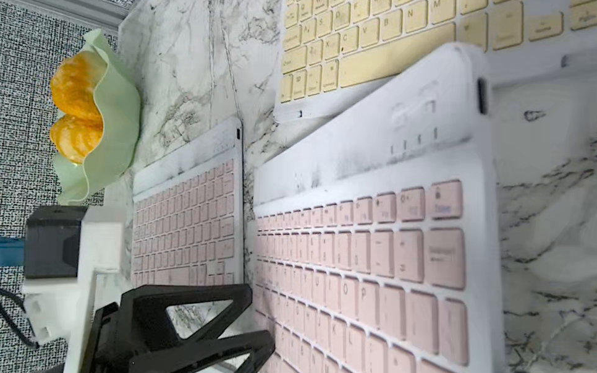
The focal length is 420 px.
depth of pixel (140, 193)	545 mm
pixel (180, 20) range from camera	509 mm
nearer of pixel (309, 255) and pixel (170, 59)	pixel (309, 255)
